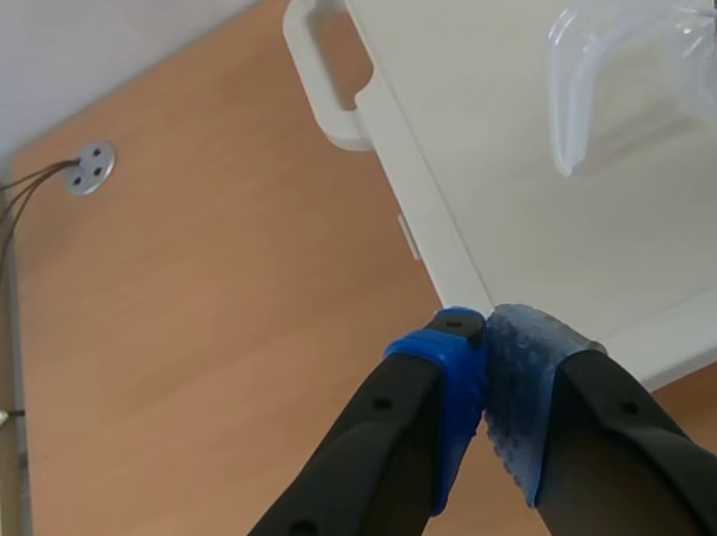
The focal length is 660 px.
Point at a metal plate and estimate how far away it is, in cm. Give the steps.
Pixel: (96, 157)
Edge pixels: (68, 190), (113, 145)
Size in the image = √((113 − 68)² + (190 − 145)²) = 64 px
Real size ≈ 7.5 cm
Distance = focal length × real size / size in the image = 660 × 7.5 / 64 = 77.3 cm
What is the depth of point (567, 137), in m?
0.29
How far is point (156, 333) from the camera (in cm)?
64.5
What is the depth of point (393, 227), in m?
0.60
